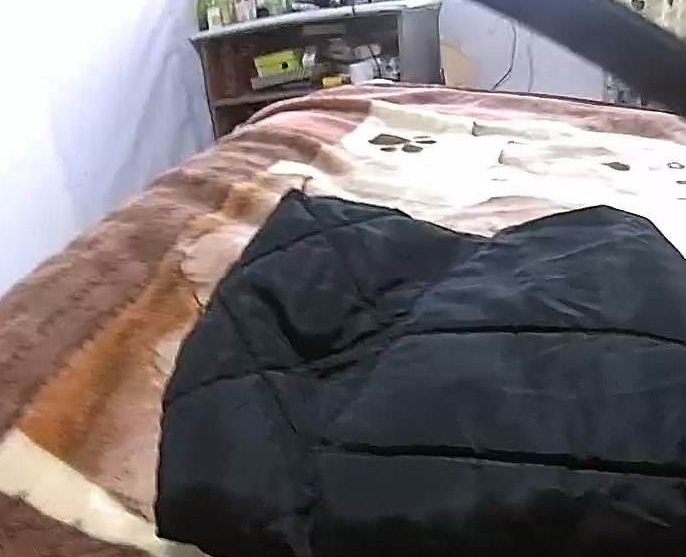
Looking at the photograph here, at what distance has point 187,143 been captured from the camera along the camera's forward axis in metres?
2.076

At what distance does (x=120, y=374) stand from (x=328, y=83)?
1686 mm

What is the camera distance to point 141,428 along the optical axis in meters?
0.399

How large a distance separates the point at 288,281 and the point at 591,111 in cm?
112.8

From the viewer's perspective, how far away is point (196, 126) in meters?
2.115

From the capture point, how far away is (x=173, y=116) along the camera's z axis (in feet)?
6.538

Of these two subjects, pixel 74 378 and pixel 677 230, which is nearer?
pixel 74 378

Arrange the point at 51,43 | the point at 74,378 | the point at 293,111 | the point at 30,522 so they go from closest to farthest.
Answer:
1. the point at 30,522
2. the point at 74,378
3. the point at 293,111
4. the point at 51,43

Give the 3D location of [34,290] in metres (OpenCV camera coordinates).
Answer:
(-0.302, -0.008, 0.560)

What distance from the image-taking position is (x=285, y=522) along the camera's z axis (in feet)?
0.801

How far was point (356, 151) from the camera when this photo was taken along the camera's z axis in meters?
1.072

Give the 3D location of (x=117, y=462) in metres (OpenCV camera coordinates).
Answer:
(-0.148, 0.108, 0.369)

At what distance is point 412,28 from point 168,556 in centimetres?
189.0

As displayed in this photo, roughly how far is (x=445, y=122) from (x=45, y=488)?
99.1 cm

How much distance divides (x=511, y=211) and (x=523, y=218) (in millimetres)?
30

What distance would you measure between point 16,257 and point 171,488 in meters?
1.418

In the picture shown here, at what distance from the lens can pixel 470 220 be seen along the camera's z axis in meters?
0.767

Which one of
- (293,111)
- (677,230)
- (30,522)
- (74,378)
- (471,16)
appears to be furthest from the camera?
(471,16)

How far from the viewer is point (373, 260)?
37.5 cm

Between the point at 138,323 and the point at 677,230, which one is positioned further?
the point at 677,230

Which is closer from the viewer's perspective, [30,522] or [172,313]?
[30,522]

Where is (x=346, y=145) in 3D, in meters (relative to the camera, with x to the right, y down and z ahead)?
(0.001, -0.241, 1.101)

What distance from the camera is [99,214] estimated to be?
1.718m
